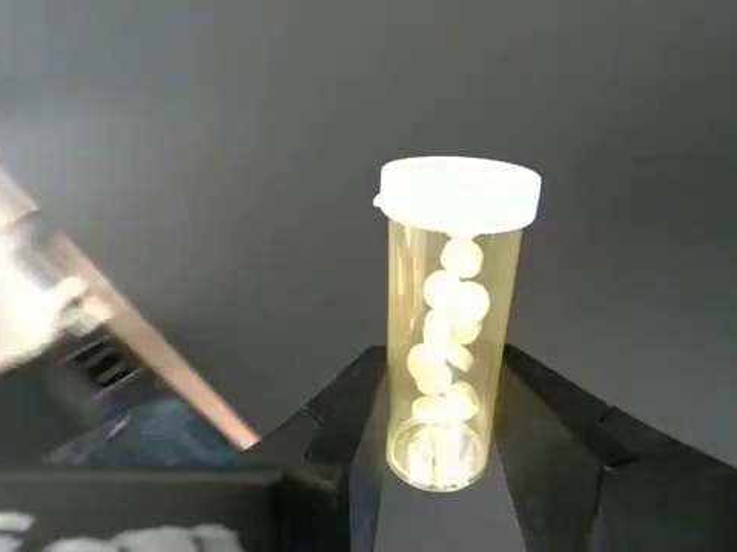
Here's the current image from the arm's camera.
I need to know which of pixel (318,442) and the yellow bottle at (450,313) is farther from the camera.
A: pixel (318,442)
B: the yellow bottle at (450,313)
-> B
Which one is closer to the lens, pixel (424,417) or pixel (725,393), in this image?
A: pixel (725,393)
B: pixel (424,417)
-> B
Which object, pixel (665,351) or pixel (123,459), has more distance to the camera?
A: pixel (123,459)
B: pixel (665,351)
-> A
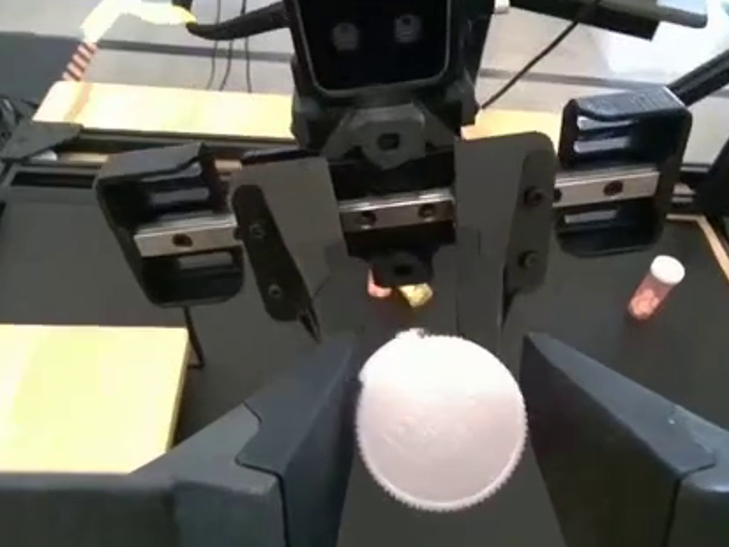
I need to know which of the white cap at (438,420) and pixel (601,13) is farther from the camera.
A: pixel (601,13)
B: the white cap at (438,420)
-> A
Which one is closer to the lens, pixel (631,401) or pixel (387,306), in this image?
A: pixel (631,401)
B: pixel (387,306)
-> A
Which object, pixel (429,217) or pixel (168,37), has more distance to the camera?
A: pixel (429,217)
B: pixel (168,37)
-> B
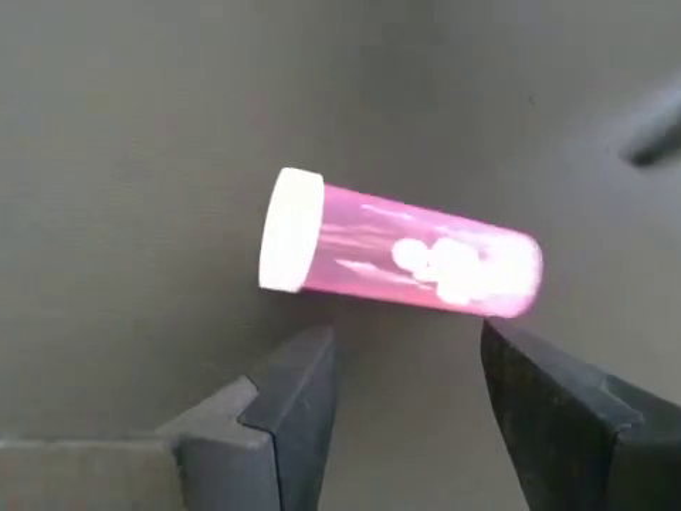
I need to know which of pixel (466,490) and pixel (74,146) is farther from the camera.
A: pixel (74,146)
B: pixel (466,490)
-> B
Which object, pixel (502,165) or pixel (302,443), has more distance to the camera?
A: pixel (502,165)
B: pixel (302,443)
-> A
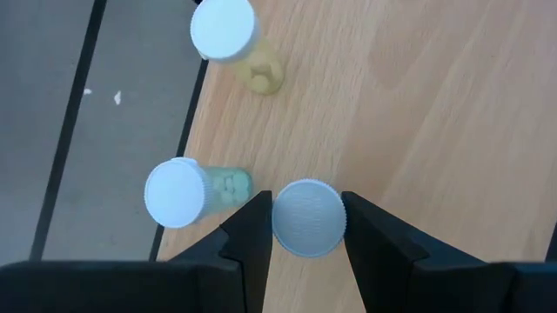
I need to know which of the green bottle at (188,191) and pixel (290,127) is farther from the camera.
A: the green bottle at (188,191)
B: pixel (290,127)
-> B
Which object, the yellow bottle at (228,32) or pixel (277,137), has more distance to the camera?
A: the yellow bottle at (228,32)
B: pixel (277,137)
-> B
